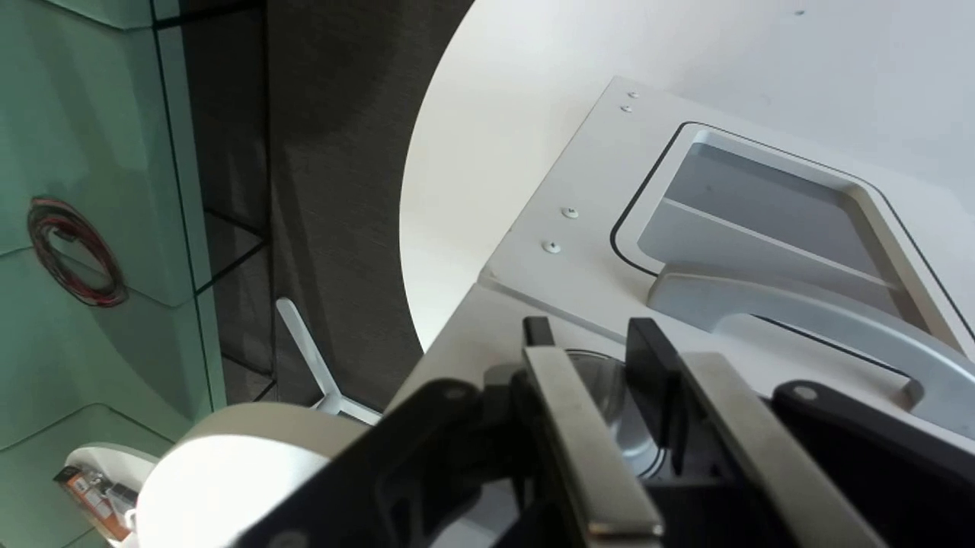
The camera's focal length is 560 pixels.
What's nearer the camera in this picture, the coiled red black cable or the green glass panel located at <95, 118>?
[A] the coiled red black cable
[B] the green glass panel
B
